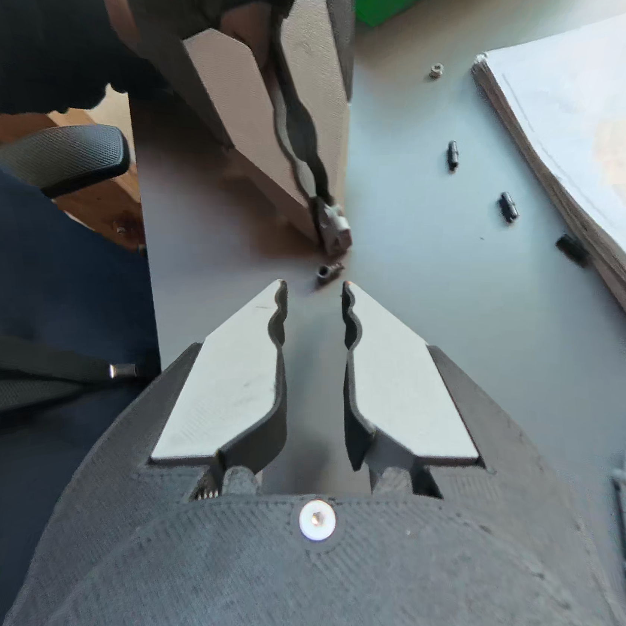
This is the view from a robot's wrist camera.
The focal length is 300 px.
I want the one farther from the camera, the point at (348, 405) or the point at (291, 374).
Answer: The point at (291, 374).
How far is the point at (532, 195) from me, looking through this camera in centimetres? Roughly is fine.
Answer: Around 17 cm.
From this vantage point, how far off is the point at (178, 612) in centimetres? Roughly is fine.
Answer: Around 4 cm.
Need depth of the point at (513, 453) from the camera. I need it in centimetres. Roughly is fine.
Answer: Around 6 cm.
Camera distance of the point at (622, 67) in centimetres? Roughly is fine.
Answer: Around 18 cm.
Next, the distance between the point at (532, 195) and the point at (580, 9). I need it in centimetres. Roughly is fine.
Answer: Around 15 cm.
So how far away from us is the point at (580, 9) in this picture in centimetres? Roughly is fine.
Answer: Around 20 cm.
